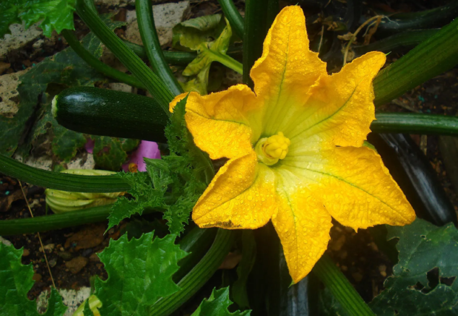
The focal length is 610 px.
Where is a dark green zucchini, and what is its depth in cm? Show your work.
Location: (110, 113)
Edges: (53, 104), (167, 122)
Size in pixels = sqrt((167 - 53)**2 + (122 - 104)**2) = 115 px
True size ~ 10.4 cm
Distance = focal length * true size / size in pixels = 610 * 10.4 / 115 = 55.2 cm
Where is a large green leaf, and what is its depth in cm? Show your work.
Location: (137, 274)
Edges: (99, 311), (174, 238)
Size in pixels = sqrt((174 - 99)**2 + (311 - 238)**2) = 105 px
True size ~ 7.3 cm
Distance = focal length * true size / size in pixels = 610 * 7.3 / 105 = 42.4 cm
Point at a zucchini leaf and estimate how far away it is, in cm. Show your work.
Location: (166, 180)
Edges: (109, 228), (186, 98)
Size in pixels = sqrt((186 - 109)**2 + (228 - 98)**2) = 151 px
True size ~ 11.3 cm
Distance = focal length * true size / size in pixels = 610 * 11.3 / 151 = 45.6 cm
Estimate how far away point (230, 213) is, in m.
0.419
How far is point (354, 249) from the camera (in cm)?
62.2
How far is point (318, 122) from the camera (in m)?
0.472
